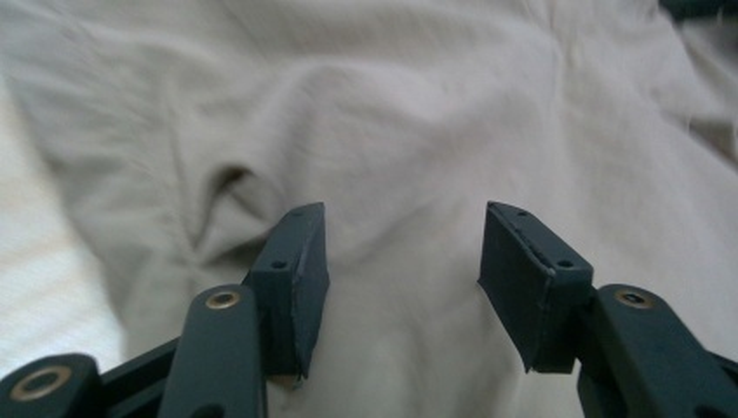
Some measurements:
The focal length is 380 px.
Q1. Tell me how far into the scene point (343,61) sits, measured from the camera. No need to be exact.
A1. In camera coordinates, point (343,61) has a depth of 18 centimetres.

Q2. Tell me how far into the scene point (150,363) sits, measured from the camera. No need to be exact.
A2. In camera coordinates, point (150,363) has a depth of 6 centimetres.

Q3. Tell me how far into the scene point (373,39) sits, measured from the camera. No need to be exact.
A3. In camera coordinates, point (373,39) has a depth of 19 centimetres.

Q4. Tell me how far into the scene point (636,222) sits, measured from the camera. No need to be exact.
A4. In camera coordinates, point (636,222) has a depth of 19 centimetres.

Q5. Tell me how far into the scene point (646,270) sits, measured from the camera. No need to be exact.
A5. In camera coordinates, point (646,270) has a depth of 17 centimetres.

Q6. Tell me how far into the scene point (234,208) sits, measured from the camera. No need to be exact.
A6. In camera coordinates, point (234,208) has a depth of 11 centimetres.

